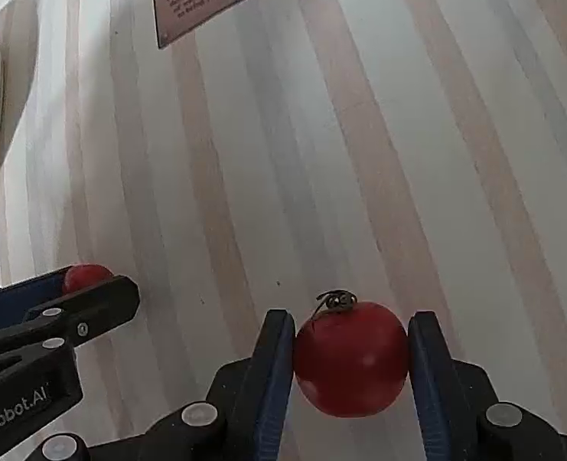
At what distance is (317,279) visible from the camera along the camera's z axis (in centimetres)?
16.1

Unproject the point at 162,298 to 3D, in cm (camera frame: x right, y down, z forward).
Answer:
(-5.0, 2.8, 19.1)

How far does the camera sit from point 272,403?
9.1cm

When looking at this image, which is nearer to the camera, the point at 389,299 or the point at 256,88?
the point at 389,299

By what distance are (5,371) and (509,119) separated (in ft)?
0.54

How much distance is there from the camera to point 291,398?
162 mm

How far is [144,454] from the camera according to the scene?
70mm

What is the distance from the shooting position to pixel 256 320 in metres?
0.17

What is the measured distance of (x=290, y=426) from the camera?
6.35 inches

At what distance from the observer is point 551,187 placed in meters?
0.13

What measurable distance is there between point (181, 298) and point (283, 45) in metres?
0.11

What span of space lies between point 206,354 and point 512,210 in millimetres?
123

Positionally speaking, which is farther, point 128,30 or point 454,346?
point 128,30

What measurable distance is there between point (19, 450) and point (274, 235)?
0.22 meters

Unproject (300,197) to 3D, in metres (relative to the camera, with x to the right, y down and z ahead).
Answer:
(0.006, -0.011, 0.167)

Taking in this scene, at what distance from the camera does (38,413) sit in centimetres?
10.4

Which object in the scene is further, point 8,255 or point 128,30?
point 8,255

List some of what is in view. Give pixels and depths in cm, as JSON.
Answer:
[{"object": "stem", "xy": [337, 302], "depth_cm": 11.7}]
